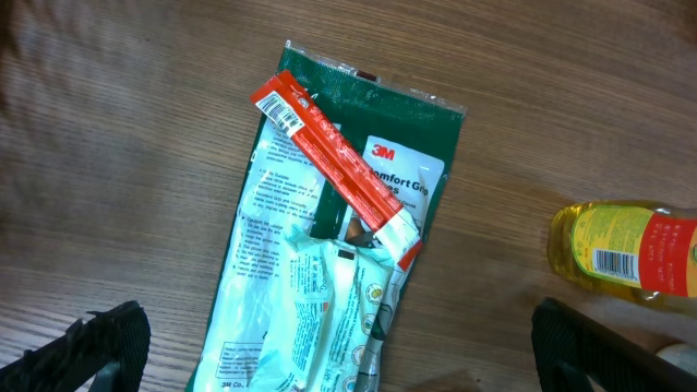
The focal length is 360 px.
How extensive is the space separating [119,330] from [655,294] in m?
0.261

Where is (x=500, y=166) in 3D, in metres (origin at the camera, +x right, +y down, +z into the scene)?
(0.118, -0.023, 0.274)

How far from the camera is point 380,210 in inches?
9.13

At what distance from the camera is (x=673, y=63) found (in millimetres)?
295

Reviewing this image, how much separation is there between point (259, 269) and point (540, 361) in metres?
0.180

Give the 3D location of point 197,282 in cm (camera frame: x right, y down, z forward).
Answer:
(-10.5, 6.0, 24.6)

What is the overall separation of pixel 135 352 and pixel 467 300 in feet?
0.781

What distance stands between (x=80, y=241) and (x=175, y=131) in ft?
0.319

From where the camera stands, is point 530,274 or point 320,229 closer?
point 320,229

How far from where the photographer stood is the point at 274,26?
25.6 cm

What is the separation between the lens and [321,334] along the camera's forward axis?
0.692ft

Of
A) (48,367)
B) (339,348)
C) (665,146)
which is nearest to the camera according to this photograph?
(48,367)

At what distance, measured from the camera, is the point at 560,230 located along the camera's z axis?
0.267m

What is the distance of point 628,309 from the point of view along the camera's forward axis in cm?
28.5

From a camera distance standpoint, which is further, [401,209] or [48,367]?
[401,209]

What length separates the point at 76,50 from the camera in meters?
0.239

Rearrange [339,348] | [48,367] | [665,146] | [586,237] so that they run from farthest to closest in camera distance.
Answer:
[665,146] > [586,237] > [339,348] > [48,367]

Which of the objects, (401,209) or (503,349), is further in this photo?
(503,349)

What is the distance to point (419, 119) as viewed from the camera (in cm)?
26.2

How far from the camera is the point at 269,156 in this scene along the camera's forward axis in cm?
24.0

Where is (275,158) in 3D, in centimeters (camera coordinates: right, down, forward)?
(-5.0, -2.5, 24.0)

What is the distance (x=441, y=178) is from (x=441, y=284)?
8.0cm

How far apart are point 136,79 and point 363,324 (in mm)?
225
